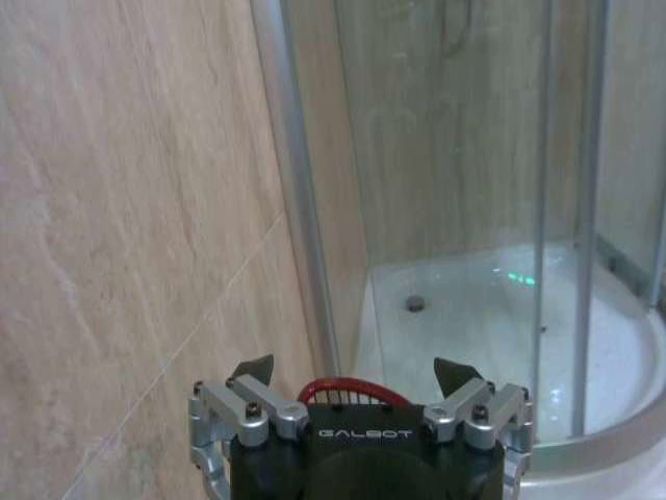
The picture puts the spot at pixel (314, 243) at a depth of 55.1 centimetres.
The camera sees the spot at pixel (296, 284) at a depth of 55.3 centimetres.
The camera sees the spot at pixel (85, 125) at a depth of 21.1 centimetres.
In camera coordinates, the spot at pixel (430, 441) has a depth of 11.6 centimetres.
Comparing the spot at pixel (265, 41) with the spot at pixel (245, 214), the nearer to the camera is the spot at pixel (245, 214).
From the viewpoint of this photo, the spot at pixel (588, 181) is 51.8 centimetres away.
